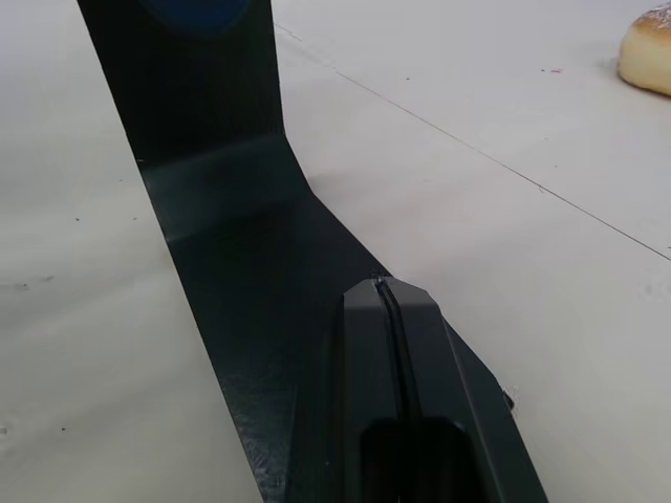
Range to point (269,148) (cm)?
About 14.9 centimetres.

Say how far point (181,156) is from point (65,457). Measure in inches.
About 3.5 inches.

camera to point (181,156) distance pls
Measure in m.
About 0.134 metres.

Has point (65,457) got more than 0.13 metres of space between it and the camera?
Nope.

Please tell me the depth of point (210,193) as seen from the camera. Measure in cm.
About 13.5 centimetres.

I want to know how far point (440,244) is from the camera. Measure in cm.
About 13.2 centimetres.

